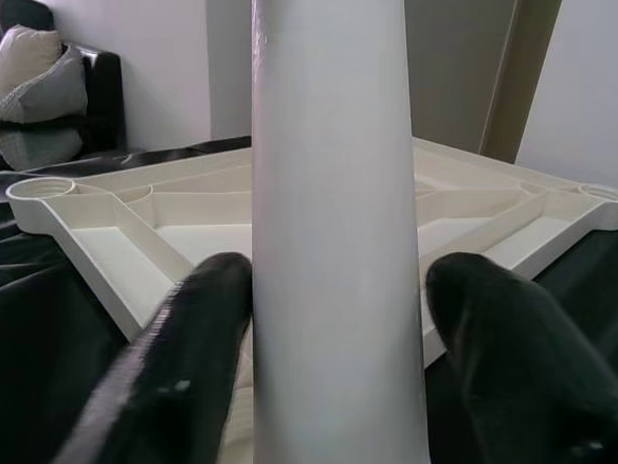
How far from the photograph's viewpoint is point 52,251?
10.93 inches

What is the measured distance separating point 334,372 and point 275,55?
6.7 cm

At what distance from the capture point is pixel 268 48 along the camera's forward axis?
0.307ft

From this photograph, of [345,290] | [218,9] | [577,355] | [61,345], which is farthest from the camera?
[218,9]

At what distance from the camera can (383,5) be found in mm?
90

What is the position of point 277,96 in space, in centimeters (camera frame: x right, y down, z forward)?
(-0.7, -2.9, 9.2)

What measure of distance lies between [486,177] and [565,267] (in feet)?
0.580

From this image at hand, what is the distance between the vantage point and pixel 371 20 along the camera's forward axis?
3.51 inches

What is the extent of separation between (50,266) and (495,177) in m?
0.429

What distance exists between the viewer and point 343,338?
0.083m

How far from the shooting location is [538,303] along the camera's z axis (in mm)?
71

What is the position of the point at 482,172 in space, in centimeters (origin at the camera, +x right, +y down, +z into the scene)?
(19.6, -6.8, 48.3)

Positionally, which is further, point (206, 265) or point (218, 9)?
point (218, 9)

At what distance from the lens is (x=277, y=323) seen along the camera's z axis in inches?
3.42

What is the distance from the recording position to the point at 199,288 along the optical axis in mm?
80

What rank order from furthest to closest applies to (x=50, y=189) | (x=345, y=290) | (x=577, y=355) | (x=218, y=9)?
(x=218, y=9) → (x=50, y=189) → (x=345, y=290) → (x=577, y=355)

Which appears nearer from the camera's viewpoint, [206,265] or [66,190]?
[206,265]

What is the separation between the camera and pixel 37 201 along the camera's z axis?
0.298 meters

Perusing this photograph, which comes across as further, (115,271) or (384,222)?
(115,271)

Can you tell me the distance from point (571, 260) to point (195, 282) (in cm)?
34.1

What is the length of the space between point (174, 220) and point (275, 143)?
0.871ft

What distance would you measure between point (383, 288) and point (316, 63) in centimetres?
4.9

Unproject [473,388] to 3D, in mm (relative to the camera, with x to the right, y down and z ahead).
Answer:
(28, 27, 72)
